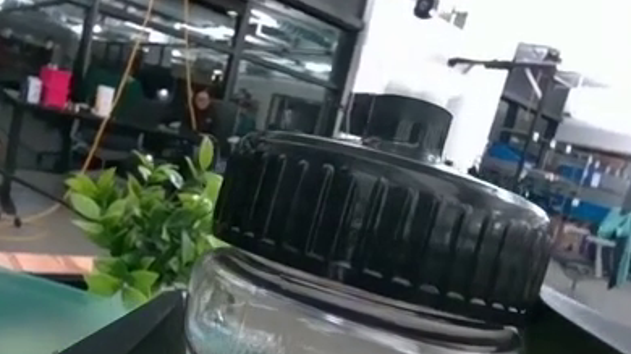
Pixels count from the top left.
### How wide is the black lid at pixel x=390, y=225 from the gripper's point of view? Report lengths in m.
Around 0.021 m, I'd say.

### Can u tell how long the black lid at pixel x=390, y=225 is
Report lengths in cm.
Somewhere around 5.5 cm.

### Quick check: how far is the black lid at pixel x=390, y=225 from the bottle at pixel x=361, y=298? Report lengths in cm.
Estimated: 1.1 cm.

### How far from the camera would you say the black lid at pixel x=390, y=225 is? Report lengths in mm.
Its depth is about 77 mm.

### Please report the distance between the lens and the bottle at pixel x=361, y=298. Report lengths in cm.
The camera is 7.7 cm from the bottle at pixel x=361, y=298.

